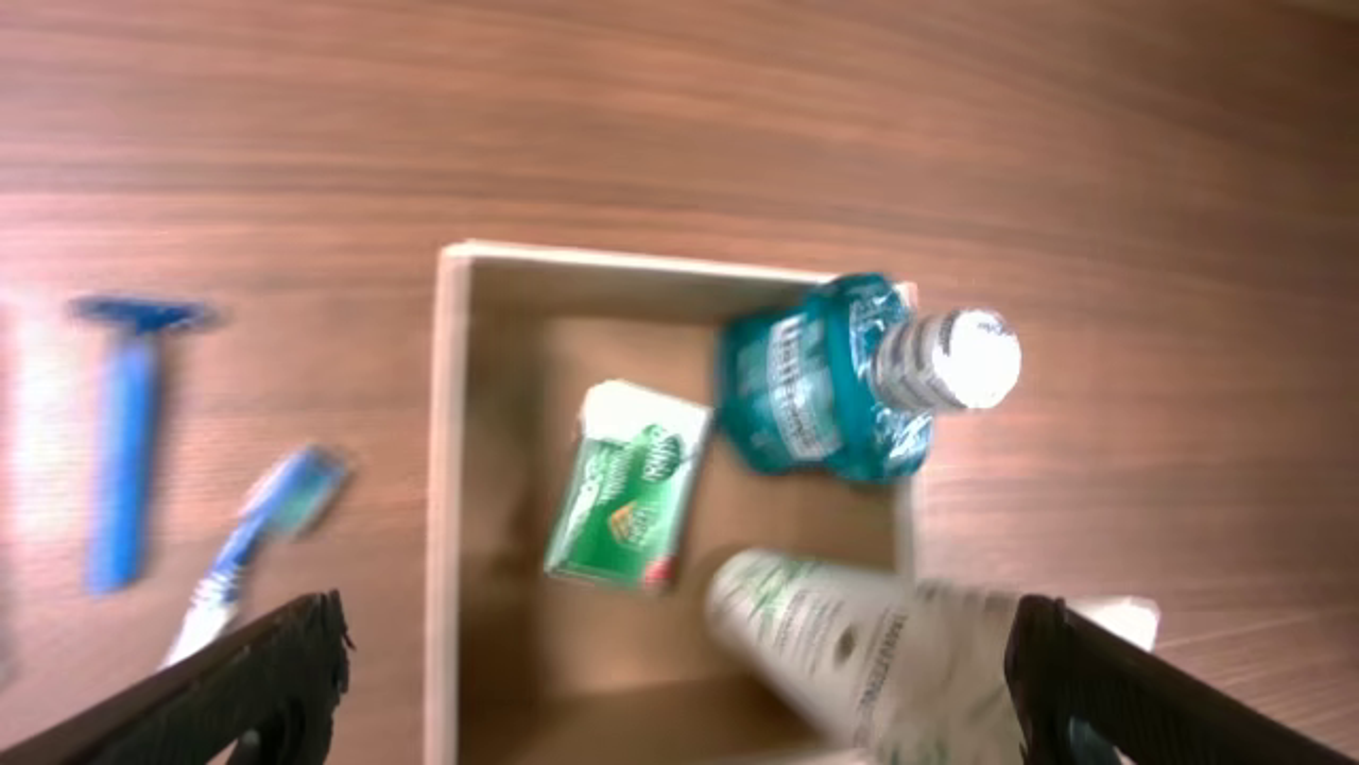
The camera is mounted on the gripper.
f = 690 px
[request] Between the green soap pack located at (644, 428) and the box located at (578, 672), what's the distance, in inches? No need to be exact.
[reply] 5 in
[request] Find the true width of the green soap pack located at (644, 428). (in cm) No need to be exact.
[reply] 6 cm
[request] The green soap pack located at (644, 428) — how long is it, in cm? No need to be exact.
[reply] 9 cm
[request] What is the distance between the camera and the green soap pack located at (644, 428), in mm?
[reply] 321 mm
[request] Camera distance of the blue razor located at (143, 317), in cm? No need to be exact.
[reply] 28 cm
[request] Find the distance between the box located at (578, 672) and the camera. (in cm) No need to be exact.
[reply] 33 cm
